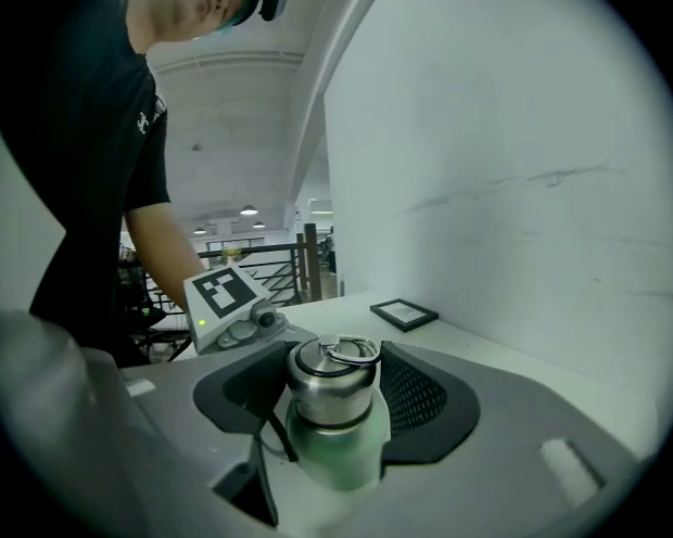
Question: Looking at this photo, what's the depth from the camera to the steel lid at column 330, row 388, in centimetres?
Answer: 7.2

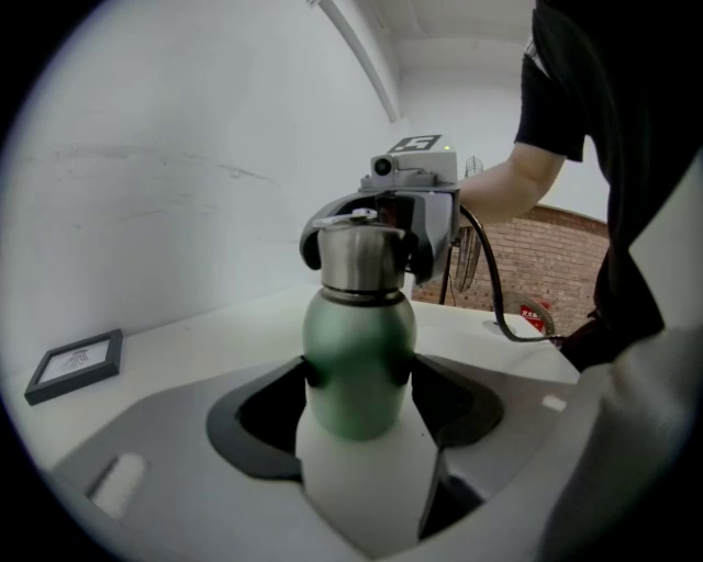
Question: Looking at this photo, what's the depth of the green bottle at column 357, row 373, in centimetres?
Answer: 8.6

